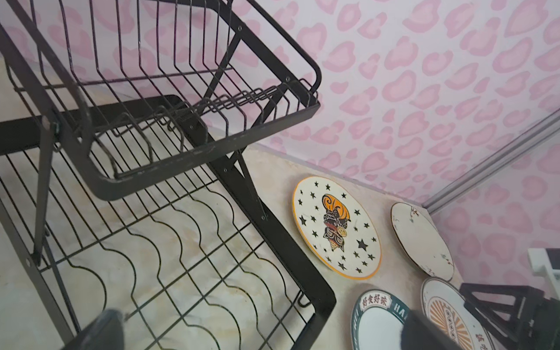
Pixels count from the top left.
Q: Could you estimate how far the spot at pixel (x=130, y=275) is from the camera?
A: ~335 millimetres.
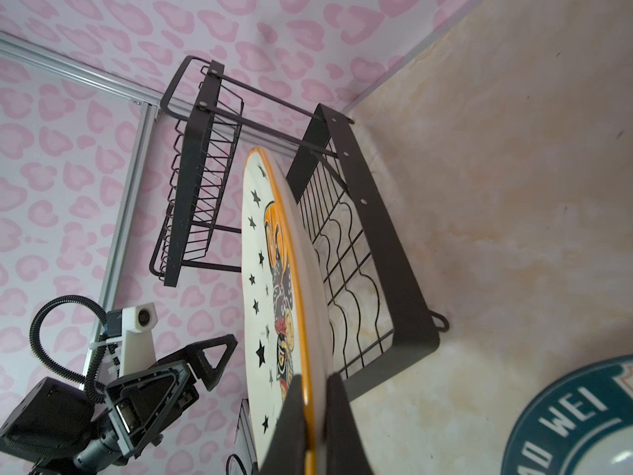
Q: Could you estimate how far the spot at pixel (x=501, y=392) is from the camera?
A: ~193 millimetres.
